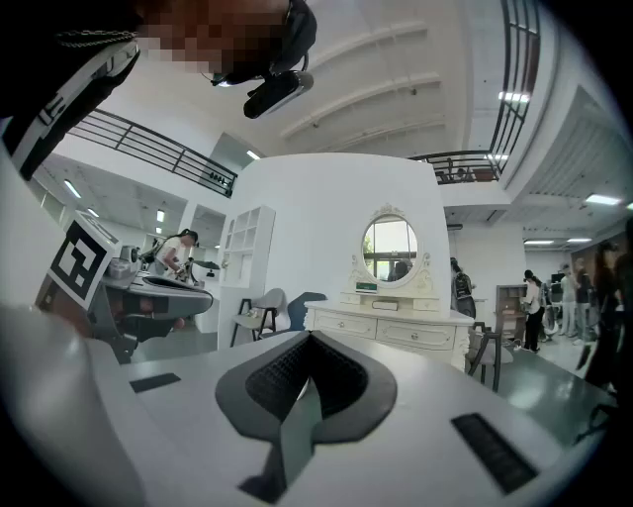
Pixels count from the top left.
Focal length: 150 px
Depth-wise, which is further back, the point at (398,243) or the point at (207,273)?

The point at (207,273)

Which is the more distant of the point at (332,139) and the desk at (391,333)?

The point at (332,139)

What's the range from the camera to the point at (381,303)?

0.86m

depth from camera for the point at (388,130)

3.19m

